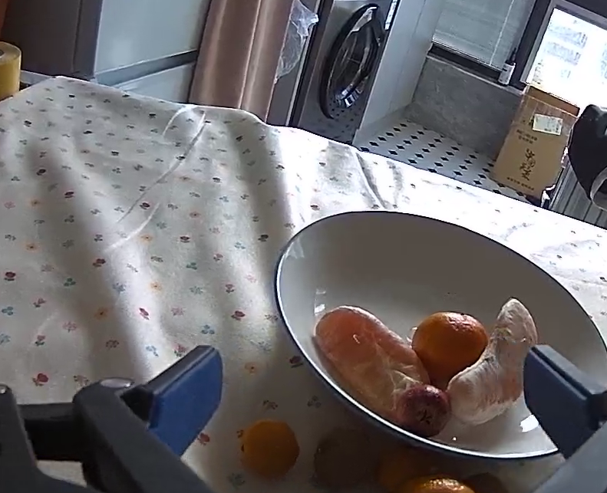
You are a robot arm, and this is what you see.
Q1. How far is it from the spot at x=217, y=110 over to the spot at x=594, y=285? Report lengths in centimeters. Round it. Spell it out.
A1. forty centimetres

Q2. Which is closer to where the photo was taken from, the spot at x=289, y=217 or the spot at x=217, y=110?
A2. the spot at x=289, y=217

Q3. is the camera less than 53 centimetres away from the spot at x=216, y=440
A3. yes

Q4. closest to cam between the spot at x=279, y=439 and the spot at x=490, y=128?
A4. the spot at x=279, y=439

